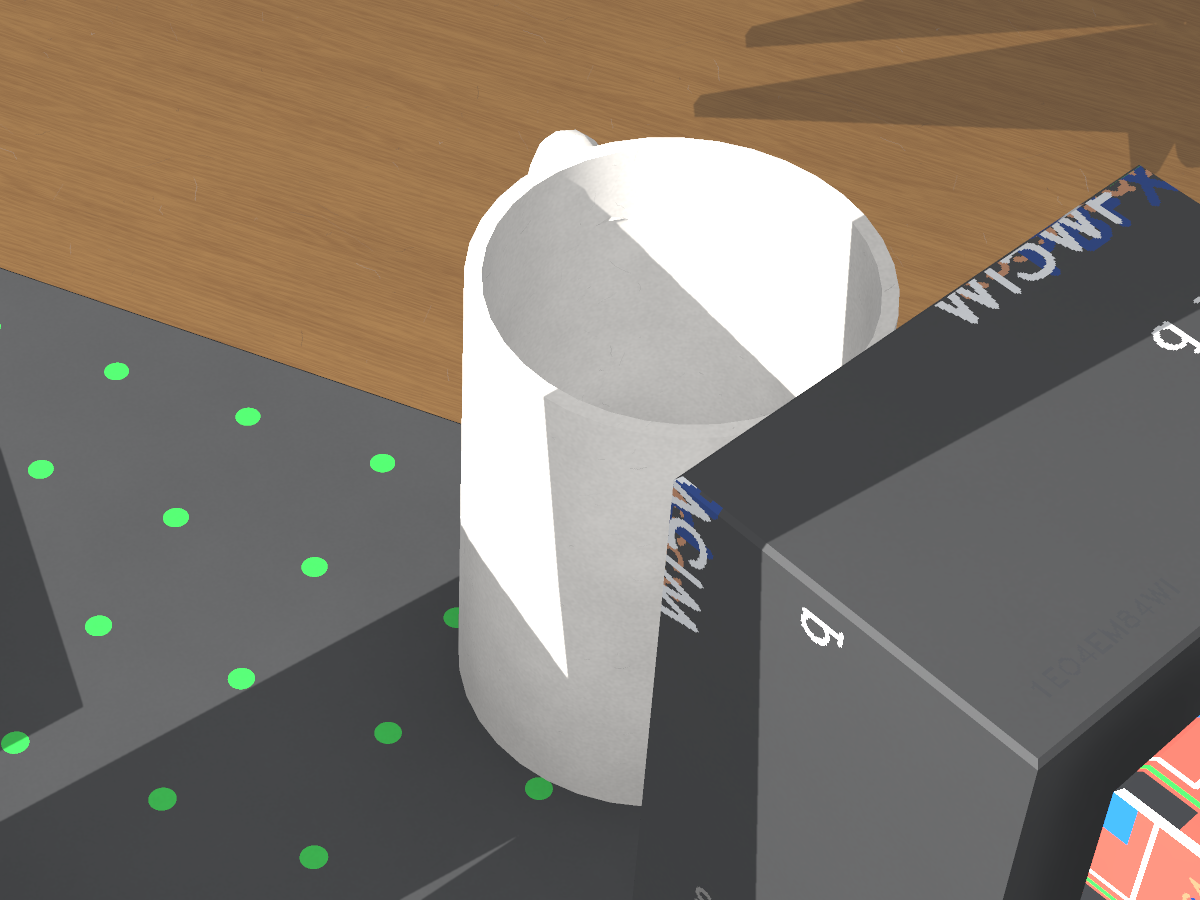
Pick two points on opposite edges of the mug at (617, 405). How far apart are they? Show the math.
Real size ~ 12.0 cm
Edges: (465, 692), (754, 150)
Apparent size = sqrt((754 - 465)**2 + (692 - 150)**2) = 614 px
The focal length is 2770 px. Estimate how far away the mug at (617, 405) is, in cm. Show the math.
Distance from the camera = focal length * real size / apparent size = 2770 * 12.0 / 614 = 54.1 cm
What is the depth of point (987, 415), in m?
0.369
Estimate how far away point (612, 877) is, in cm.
51.1
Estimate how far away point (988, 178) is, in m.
1.746
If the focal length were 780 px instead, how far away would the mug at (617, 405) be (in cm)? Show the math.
Distance from the camera = focal length * real size / apparent size = 780 * 12.0 / 614 = 15.2 cm
